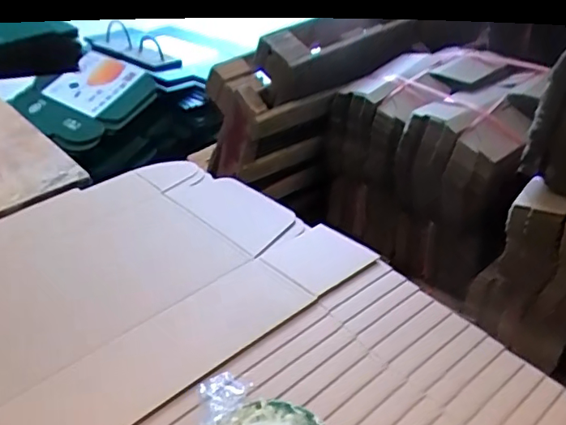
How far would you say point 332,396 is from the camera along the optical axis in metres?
0.613

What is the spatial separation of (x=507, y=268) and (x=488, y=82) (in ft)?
1.497

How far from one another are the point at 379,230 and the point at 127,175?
2.153 feet

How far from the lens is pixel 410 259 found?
4.390 ft

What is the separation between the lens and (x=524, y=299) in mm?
1011

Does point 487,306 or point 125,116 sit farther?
point 125,116

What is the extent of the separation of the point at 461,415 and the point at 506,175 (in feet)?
1.847

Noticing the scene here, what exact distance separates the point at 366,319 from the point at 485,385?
0.548ft

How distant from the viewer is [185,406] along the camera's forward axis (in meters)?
0.589

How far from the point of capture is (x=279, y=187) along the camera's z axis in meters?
1.560

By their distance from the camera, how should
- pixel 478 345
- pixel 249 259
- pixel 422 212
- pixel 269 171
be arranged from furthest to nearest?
pixel 269 171 > pixel 422 212 > pixel 249 259 > pixel 478 345

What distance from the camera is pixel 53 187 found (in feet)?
3.352

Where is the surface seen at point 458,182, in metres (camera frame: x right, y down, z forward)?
(0.362, -0.063, 1.069)

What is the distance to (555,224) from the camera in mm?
859

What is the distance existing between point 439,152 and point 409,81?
24.6 centimetres

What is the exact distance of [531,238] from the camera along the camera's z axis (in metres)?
0.902

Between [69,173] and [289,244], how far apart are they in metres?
0.491

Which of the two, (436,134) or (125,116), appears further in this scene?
(125,116)

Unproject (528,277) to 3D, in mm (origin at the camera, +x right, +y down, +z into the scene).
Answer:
(459, 122, 971)

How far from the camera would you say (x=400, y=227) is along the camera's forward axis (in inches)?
51.80

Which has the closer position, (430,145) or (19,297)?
(19,297)

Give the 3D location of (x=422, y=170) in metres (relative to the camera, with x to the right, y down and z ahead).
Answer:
(0.316, -0.094, 1.172)

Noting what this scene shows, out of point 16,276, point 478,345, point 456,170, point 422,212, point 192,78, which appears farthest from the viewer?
point 192,78
